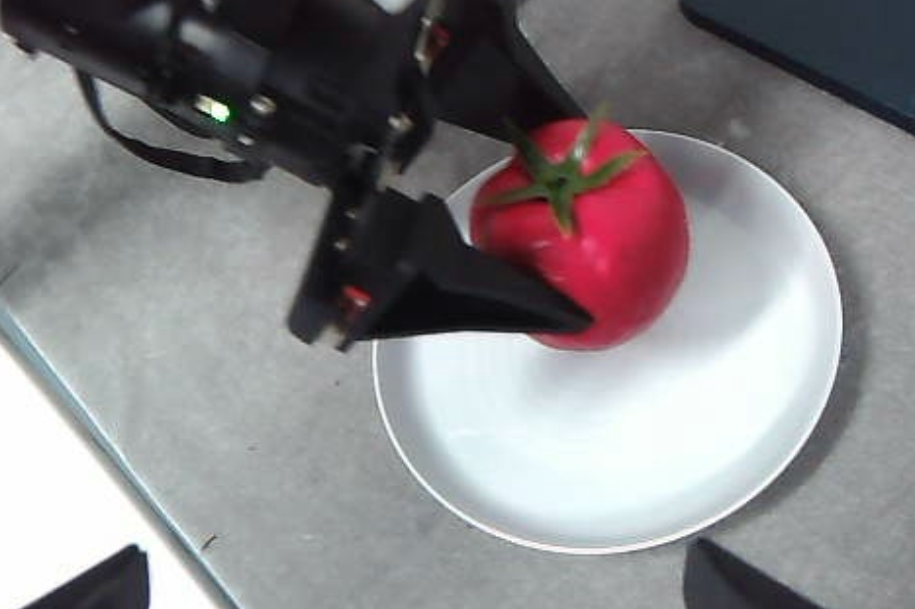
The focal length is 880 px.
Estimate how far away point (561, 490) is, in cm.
35.0
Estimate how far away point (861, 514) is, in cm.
31.3
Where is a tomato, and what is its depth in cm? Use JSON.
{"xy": [582, 208], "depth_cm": 28.7}
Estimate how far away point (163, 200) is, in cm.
49.2
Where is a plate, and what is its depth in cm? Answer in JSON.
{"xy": [618, 449], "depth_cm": 34.9}
